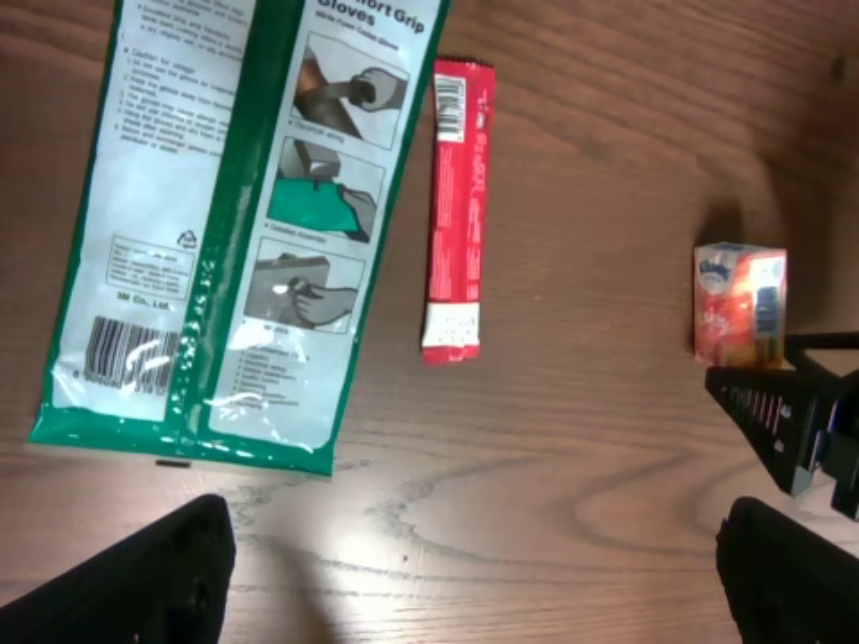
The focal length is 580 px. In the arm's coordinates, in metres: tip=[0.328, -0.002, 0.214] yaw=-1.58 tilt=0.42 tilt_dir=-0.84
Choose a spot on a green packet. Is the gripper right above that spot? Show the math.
Green packet: at (262, 90)
Where the gripper would land: (338, 318)
Gap right in the image ≈ -0.031 m
Gap up in the image ≈ 0.106 m
Image right, in the arm's axes = (cos(yaw), sin(yaw)) = (cos(-1.58), sin(-1.58)) = (-0.009, -1.000)
Image up, in the arm's axes = (-sin(yaw), cos(yaw)) = (1.000, -0.009)
Move = gap right * image right + gap up * image up = -0.031 * (-0.009, -1.000) + 0.106 * (1.000, -0.009) = (0.106, 0.030) m
Target = tip + move = (0.328, -0.002) + (0.106, 0.030) = (0.434, 0.028) m
Distance to move = sqrt(0.106^2 + 0.030^2) = 0.110 m
Lined up (within 0.02 m)? 0.110 >= 0.02, so no
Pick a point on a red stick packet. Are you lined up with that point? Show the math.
Red stick packet: at (464, 77)
Where the gripper would land: (338, 318)
Gap right in the image ≈ 0.066 m
Gap up in the image ≈ 0.120 m
Image right, in the arm's axes = (cos(yaw), sin(yaw)) = (cos(-1.58), sin(-1.58)) = (-0.009, -1.000)
Image up, in the arm's axes = (-sin(yaw), cos(yaw)) = (1.000, -0.009)
Move = gap right * image right + gap up * image up = 0.066 * (-0.009, -1.000) + 0.120 * (1.000, -0.009) = (0.119, -0.067) m
Target = tip + move = (0.328, -0.002) + (0.119, -0.067) = (0.447, -0.069) m
Distance to move = sqrt(0.119^2 + (-0.067)^2) = 0.137 m
Lined up (within 0.02 m)? 0.137 >= 0.02, so no
